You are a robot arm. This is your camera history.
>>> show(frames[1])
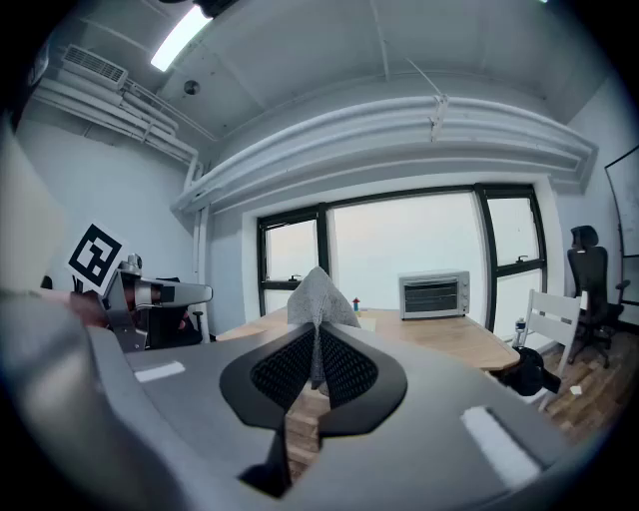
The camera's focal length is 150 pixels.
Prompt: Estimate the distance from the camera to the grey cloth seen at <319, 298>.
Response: ~0.4 feet

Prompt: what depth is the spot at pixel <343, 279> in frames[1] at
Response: ~5.1 feet

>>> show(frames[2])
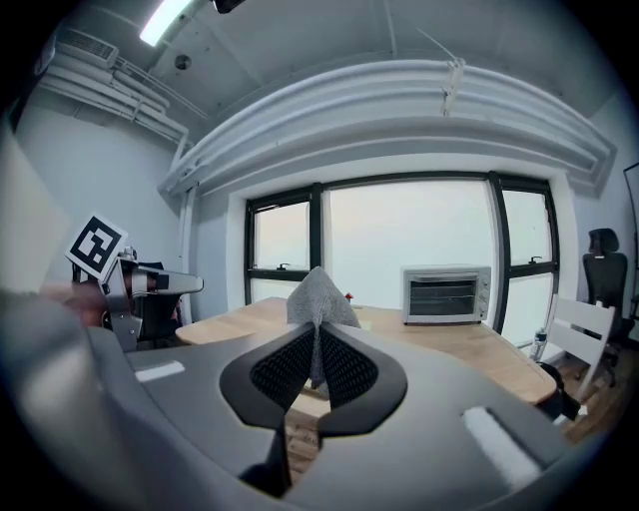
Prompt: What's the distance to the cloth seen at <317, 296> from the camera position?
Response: ~0.4 feet

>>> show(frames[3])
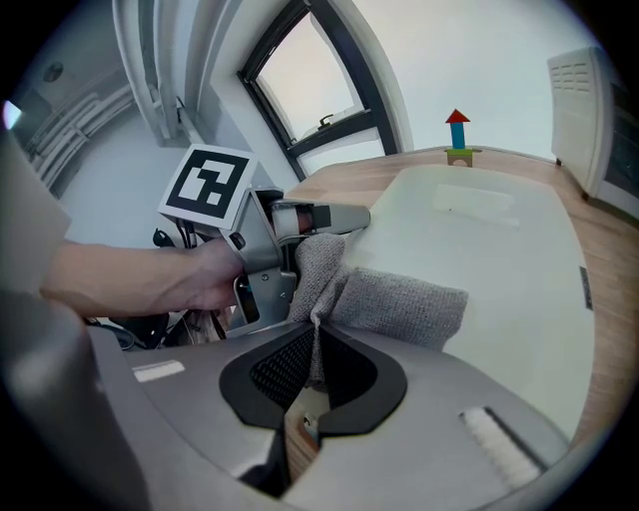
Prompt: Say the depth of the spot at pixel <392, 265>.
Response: ~0.4 feet

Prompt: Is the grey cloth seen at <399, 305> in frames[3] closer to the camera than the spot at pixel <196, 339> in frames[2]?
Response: Yes

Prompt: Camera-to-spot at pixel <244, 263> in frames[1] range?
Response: ~5.4 feet

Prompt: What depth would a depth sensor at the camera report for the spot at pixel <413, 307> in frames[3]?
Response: ~0.3 feet

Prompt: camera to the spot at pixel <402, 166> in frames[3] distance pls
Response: ~1.2 feet

